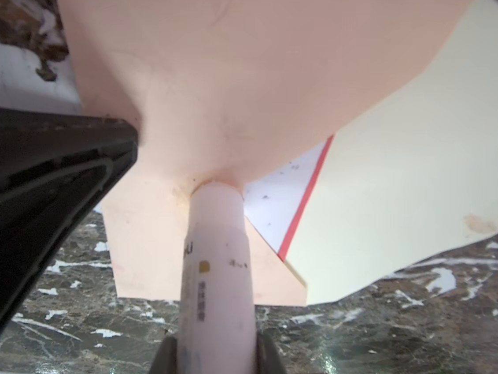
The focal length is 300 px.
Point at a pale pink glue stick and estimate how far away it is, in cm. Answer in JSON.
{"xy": [215, 270], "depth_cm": 9.4}
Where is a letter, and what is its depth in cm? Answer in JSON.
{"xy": [279, 205], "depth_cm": 13.0}
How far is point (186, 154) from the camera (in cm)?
11.5
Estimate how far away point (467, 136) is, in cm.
10.8
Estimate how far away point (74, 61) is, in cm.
9.4
